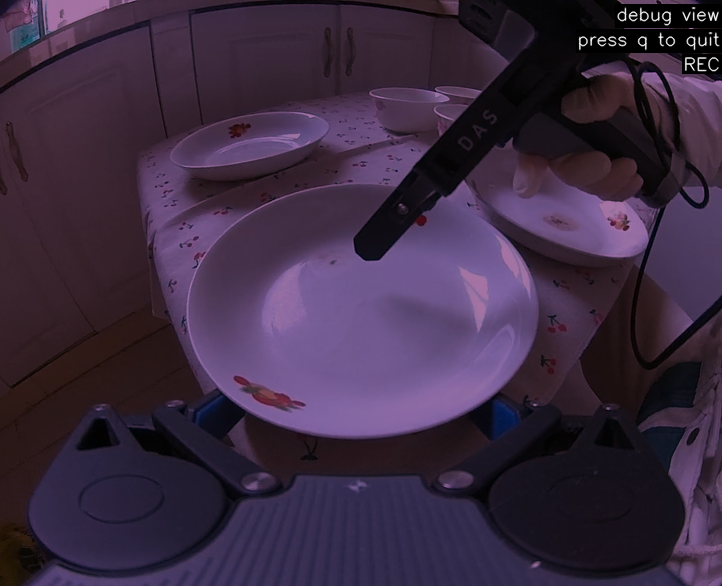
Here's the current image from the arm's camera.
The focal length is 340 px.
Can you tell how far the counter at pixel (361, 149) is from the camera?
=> ~350 millimetres.
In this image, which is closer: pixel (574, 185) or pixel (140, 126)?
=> Pixel (574, 185).
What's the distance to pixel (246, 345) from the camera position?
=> ~157 millimetres.
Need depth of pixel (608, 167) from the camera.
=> ~131 millimetres.
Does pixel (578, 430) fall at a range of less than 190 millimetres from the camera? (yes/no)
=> Yes.
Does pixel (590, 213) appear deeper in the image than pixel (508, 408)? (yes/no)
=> Yes.
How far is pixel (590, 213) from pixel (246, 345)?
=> ~325 millimetres.
